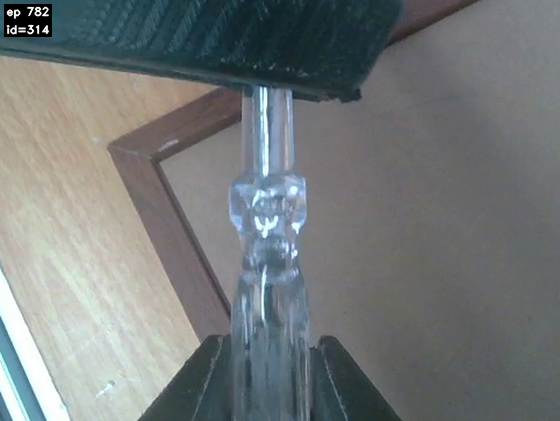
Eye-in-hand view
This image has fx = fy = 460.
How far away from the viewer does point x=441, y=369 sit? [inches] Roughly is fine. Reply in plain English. The depth is 8 inches.
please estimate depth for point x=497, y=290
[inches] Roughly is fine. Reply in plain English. It's about 8 inches away.
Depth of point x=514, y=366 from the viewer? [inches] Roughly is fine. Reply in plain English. 8 inches.
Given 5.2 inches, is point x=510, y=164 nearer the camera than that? No.
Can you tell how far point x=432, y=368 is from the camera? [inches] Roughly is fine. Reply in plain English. Depth: 8 inches.
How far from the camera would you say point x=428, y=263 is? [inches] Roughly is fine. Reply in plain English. Approximately 8 inches.
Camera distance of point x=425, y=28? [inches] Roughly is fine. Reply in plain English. It's 9 inches away.
